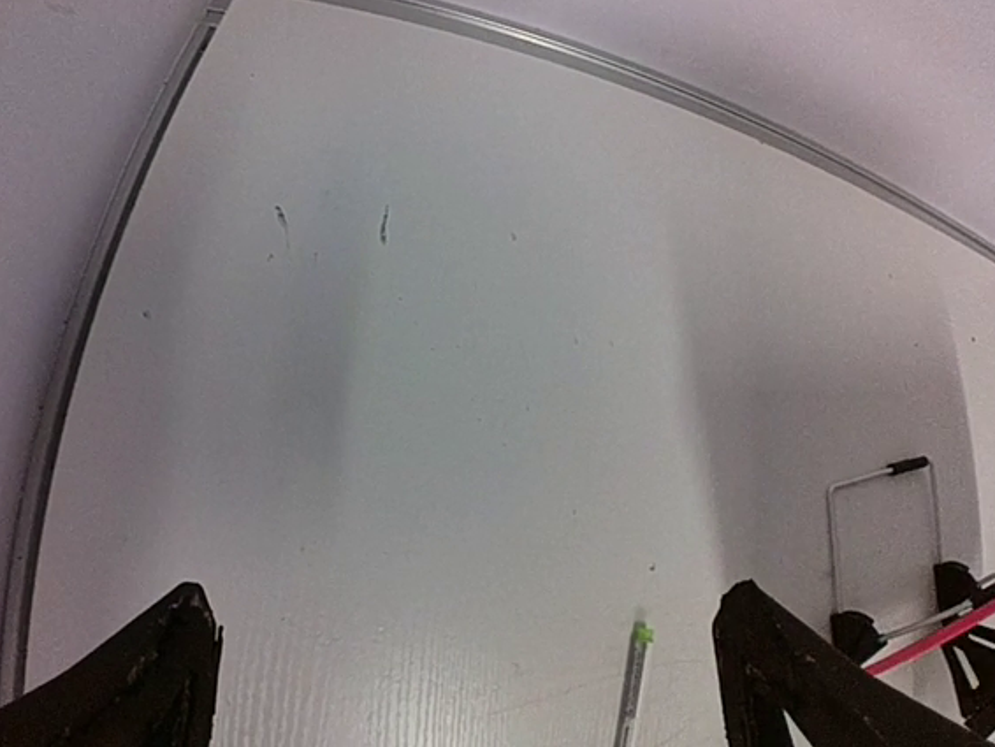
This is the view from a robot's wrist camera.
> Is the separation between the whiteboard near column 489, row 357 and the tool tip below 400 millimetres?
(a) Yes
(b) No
a
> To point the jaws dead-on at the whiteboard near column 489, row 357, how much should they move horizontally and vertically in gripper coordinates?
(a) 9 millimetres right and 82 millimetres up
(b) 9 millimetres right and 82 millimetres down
b
